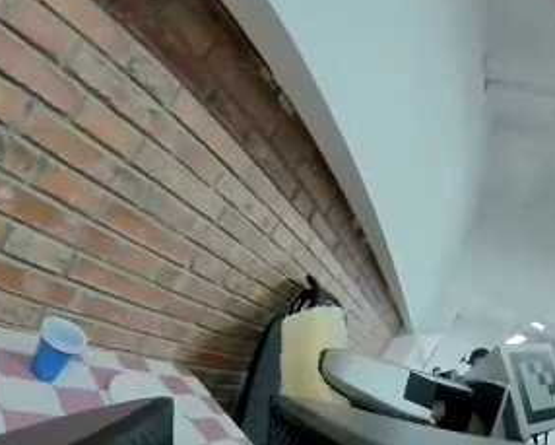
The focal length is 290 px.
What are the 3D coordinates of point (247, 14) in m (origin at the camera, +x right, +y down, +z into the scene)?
(-0.040, -0.363, 0.466)

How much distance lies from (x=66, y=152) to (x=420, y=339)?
124.55 inches

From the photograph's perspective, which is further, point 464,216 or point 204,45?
point 464,216

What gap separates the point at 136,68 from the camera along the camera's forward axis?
0.435 meters

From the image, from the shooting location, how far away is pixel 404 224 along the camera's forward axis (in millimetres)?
1211

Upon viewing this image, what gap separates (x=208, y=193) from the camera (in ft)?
2.047

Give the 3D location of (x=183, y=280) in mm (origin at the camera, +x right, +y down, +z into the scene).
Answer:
(-214, 133, 640)

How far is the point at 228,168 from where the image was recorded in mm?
641

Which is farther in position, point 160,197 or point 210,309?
point 210,309

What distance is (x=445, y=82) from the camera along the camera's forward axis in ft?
3.677

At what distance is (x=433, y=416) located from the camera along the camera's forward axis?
0.544ft

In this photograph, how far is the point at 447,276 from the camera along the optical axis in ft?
9.277

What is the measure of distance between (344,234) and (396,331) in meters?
2.002

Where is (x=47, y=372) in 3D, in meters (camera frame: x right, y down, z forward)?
(-0.344, 0.224, 0.325)

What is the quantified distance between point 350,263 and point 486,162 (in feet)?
7.237

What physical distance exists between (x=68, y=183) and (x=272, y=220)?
1.705 ft

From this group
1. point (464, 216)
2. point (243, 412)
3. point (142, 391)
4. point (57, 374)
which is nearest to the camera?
point (57, 374)

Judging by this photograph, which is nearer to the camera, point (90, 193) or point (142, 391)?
point (90, 193)

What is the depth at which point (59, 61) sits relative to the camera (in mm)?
341

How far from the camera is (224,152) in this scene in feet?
2.039

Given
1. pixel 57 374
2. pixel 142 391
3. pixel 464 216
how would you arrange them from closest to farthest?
pixel 57 374 < pixel 142 391 < pixel 464 216

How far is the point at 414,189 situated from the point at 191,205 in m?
0.924

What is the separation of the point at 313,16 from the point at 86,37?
1.263ft
